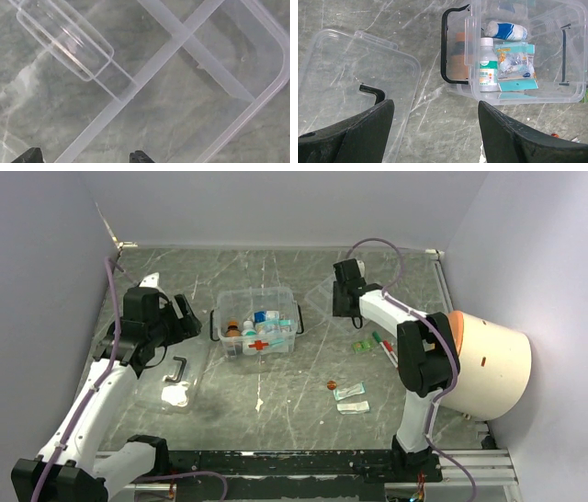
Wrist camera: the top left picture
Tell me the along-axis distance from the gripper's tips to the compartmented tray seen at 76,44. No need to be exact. 7 cm.
